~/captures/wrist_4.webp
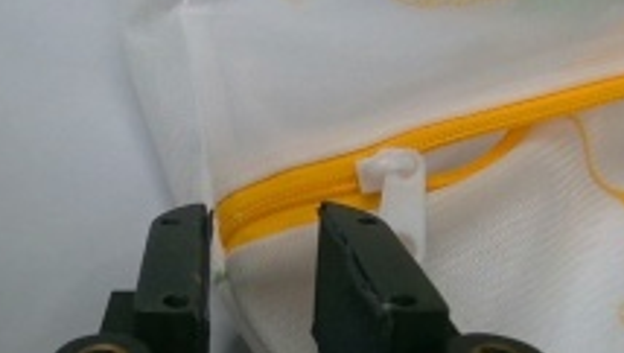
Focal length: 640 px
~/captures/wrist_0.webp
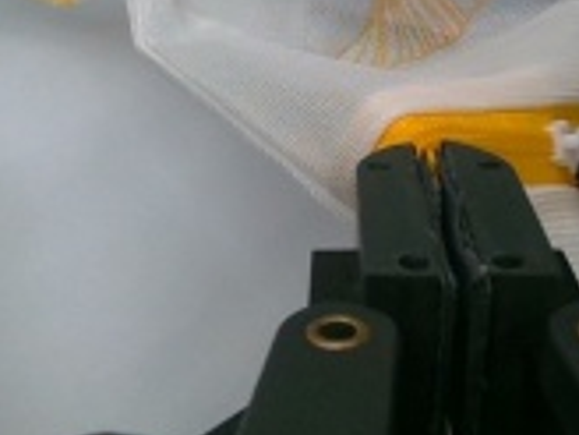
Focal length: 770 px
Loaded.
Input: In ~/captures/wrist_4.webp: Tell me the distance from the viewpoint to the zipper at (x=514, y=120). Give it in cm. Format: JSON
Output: {"estimate_cm": 12.6}
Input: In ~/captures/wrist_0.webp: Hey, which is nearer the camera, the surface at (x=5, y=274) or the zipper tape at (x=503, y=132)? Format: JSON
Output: {"estimate": "zipper tape at (x=503, y=132)"}
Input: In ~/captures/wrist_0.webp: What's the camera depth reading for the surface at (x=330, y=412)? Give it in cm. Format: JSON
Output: {"estimate_cm": 6.2}
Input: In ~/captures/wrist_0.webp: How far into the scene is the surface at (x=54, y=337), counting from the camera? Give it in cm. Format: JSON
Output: {"estimate_cm": 19.1}
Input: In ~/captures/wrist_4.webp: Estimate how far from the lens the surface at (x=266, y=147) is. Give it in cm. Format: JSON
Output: {"estimate_cm": 13.0}
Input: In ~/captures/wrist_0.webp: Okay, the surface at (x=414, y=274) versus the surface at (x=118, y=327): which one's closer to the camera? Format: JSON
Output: {"estimate": "surface at (x=414, y=274)"}
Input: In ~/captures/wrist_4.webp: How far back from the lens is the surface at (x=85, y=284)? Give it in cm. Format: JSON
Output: {"estimate_cm": 12.4}
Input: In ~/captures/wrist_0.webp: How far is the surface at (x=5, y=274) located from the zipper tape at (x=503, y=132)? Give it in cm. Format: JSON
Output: {"estimate_cm": 13.5}
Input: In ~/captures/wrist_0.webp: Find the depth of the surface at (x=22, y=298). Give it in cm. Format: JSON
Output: {"estimate_cm": 20.0}
